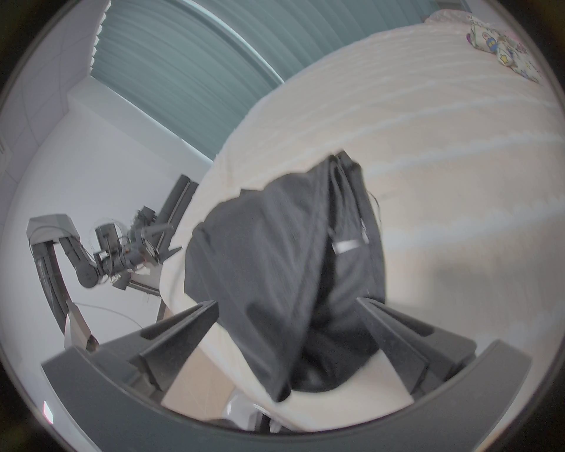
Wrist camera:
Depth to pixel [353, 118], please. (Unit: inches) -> 7 in
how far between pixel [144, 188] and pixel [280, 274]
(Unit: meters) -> 2.37 m
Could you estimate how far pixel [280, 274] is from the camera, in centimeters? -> 13 cm
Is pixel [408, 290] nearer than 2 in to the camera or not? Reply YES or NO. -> NO
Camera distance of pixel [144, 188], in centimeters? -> 155 cm
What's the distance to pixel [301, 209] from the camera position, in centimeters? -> 14 cm
